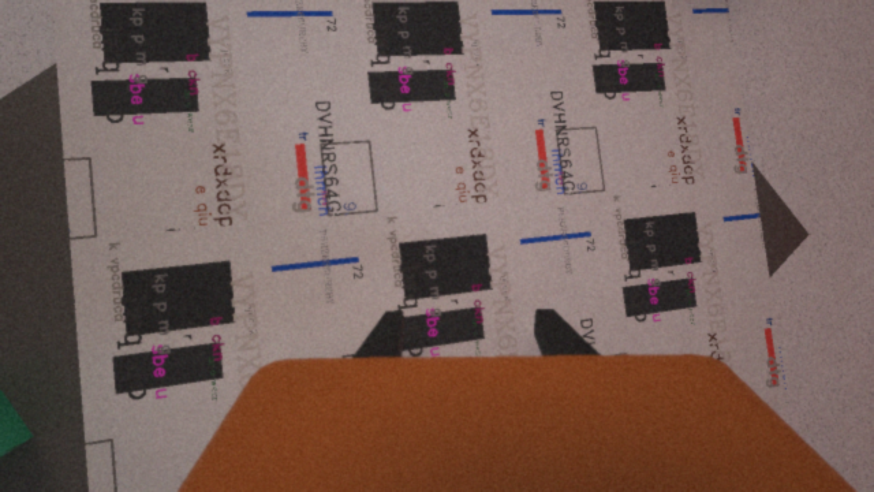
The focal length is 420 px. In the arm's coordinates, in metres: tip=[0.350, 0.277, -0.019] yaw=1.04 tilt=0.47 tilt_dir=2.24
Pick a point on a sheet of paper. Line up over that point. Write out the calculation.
Sheet of paper: at (393, 196)
Spot straight below the gripper: (453, 315)
Gap right in the image ≈ -0.025 m
Gap up in the image ≈ 0.050 m
Image right, in the arm's axes = (cos(yaw), sin(yaw)) = (cos(1.04), sin(1.04)) = (0.506, 0.862)
Image up, in the arm's axes = (-sin(yaw), cos(yaw)) = (-0.862, 0.506)
Move = gap right · image right + gap up · image up = -0.025 · (0.506, 0.862) + 0.050 · (-0.862, 0.506) = (-0.056, 0.004) m
Goal = tip + move = (0.350, 0.277) + (-0.056, 0.004) = (0.294, 0.281) m
Distance to move = √((-0.056)² + 0.004²) = 0.056 m
Lined up to begin with (within 0.02 m)? 0.056 ≥ 0.02, so no
